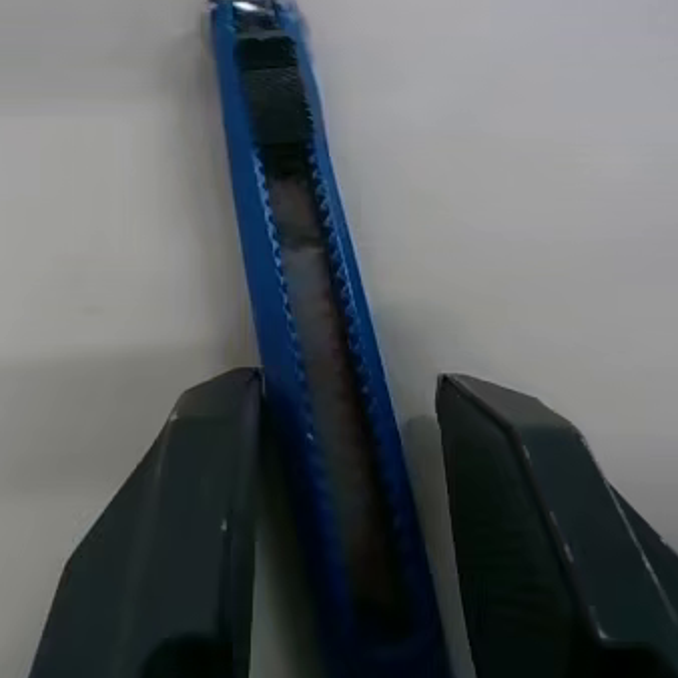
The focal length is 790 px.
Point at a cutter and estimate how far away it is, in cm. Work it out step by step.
Location: (277, 169)
Endpoints: (266, 384), (380, 359)
Size in the image = sqrt((380 - 266)^2 + (384 - 359)^2) = 117 px
Physical size ≈ 1.5 cm
Depth = focal length * physical size / size in the image = 790 * 1.5 / 117 = 10.1 cm
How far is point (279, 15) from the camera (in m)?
0.12
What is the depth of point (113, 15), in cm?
12.3
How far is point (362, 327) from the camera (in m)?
0.10
